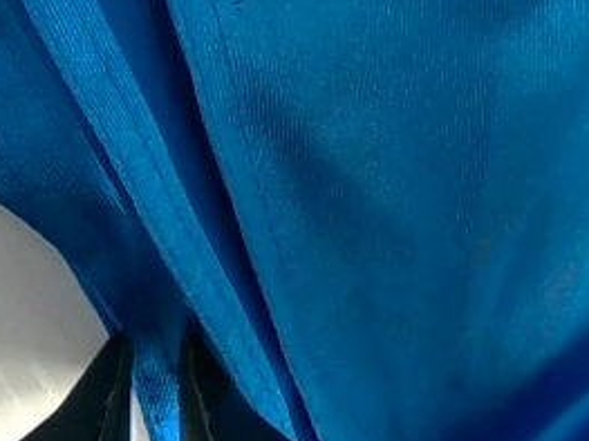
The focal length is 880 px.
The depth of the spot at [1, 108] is 11.1 centimetres.
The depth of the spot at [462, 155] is 15.4 centimetres.
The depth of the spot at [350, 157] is 14.3 centimetres.
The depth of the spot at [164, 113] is 12.4 centimetres.
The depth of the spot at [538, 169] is 16.4 centimetres.
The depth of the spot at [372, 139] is 14.3 centimetres.
